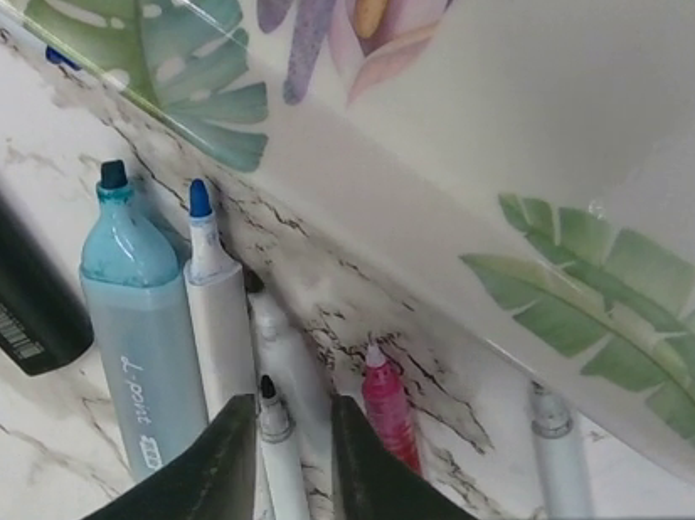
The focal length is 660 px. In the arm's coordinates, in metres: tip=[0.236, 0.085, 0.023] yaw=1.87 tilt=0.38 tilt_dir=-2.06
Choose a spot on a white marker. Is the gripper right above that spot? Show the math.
White marker: at (276, 429)
Spot straight below the gripper: (305, 384)
Gap right in the image ≈ -0.006 m
Gap up in the image ≈ -0.012 m
Image right, in the arm's axes = (cos(yaw), sin(yaw)) = (cos(1.87), sin(1.87)) = (-0.295, 0.956)
Image up, in the arm's axes = (-sin(yaw), cos(yaw)) = (-0.956, -0.295)
Move = gap right × image right + gap up × image up = -0.006 × (-0.295, 0.956) + (-0.012) × (-0.956, -0.295) = (0.013, -0.002) m
New position = tip + move = (0.236, 0.085) + (0.013, -0.002) = (0.249, 0.083) m
Distance to move = √(0.013² + (-0.002)²) = 0.013 m
Lined up (within 0.02 m)? 0.013 < 0.02, so yes
